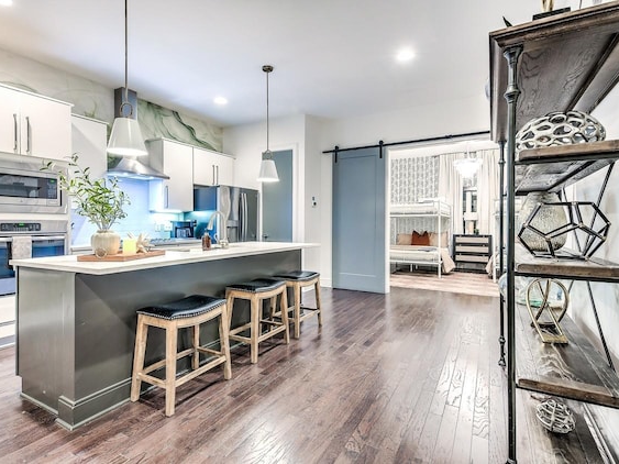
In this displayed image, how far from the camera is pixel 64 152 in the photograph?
134 inches

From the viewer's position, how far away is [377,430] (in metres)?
1.88

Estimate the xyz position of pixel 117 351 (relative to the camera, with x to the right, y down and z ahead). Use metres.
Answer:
(-1.17, 0.72, 2.07)

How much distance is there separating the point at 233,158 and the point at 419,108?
121 inches

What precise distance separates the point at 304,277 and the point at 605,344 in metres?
2.36

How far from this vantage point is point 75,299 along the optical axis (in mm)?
1827

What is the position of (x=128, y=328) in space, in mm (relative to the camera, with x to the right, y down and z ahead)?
(-1133, 601, 2130)

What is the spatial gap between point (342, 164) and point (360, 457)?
15.4 ft

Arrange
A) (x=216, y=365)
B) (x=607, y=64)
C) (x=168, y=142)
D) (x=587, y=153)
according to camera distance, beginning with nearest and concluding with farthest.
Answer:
(x=587, y=153) → (x=607, y=64) → (x=216, y=365) → (x=168, y=142)

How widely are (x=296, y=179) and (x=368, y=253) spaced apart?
1.66 m

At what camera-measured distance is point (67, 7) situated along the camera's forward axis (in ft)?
8.76

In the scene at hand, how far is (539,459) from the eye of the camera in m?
1.68

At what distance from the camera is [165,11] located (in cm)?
277

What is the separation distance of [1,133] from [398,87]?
4219mm

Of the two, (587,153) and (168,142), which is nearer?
(587,153)

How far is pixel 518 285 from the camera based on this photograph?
2.60 m

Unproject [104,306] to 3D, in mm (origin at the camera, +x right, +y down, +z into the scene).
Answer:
(-1196, 434, 1988)

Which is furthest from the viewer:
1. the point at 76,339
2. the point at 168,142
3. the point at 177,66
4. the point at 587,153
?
the point at 168,142

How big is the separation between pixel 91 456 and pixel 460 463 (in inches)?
67.3

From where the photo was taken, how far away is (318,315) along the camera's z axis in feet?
12.4

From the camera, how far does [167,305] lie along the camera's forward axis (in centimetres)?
221

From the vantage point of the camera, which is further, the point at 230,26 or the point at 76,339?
the point at 230,26

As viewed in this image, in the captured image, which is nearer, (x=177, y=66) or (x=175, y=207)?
(x=177, y=66)
